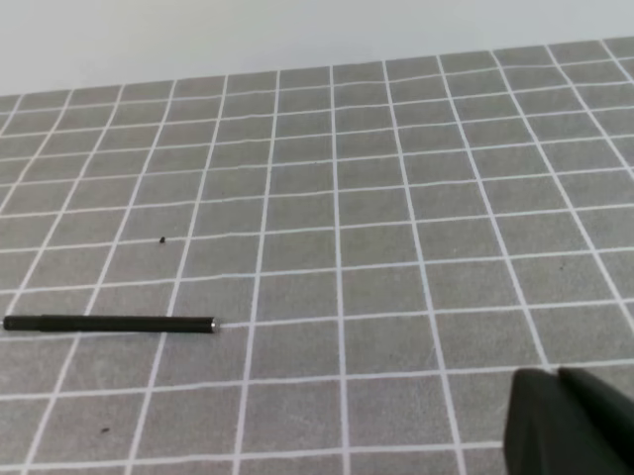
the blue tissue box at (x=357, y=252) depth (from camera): No blue tissue box visible
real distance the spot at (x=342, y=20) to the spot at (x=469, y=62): 126 millimetres
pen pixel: (x=110, y=323)
